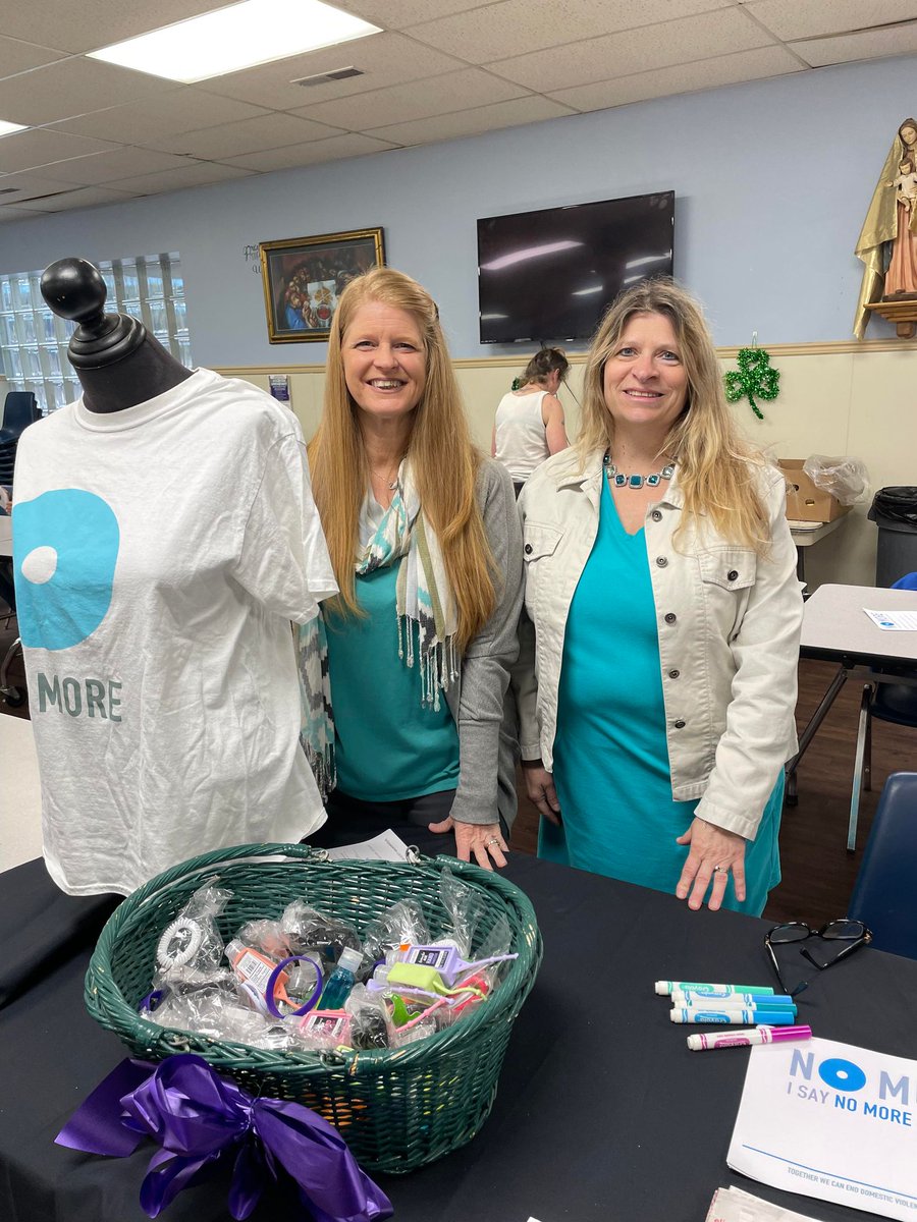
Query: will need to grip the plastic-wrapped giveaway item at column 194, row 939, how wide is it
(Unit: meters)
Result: 0.065 meters
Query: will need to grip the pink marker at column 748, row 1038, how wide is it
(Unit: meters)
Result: 0.015 meters
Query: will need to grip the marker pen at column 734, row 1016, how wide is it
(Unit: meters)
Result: 0.017 meters
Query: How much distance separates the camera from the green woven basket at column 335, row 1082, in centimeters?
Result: 106.0 centimeters
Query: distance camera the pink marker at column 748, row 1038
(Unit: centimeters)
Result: 125.1 centimeters
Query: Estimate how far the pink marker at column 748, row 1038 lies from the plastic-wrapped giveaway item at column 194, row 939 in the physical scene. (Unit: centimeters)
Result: 59.0 centimeters
